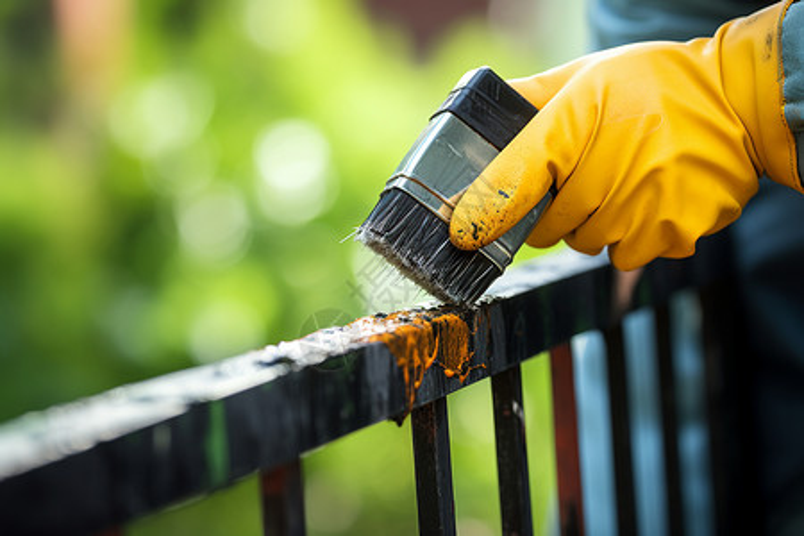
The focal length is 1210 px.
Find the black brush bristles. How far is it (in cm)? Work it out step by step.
Pixel: (426, 249)
Opposite edges: (372, 211), (483, 292)
Size in pixels = √((483 − 372)² + (292 − 211)²) = 137 px
Physical size ≈ 6.4 cm
Distance from the camera = focal length × physical size / size in pixels = 1210 × 6.4 / 137 = 56.5 cm
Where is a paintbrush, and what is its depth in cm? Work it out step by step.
Pixel: (442, 188)
Opposite edges: (420, 286), (490, 70)
Size in pixels = √((490 − 420)² + (286 − 70)²) = 227 px
Physical size ≈ 10.7 cm
Distance from the camera = focal length × physical size / size in pixels = 1210 × 10.7 / 227 = 57.0 cm
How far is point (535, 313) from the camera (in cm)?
61.4
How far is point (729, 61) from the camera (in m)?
0.643
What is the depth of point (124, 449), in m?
0.430
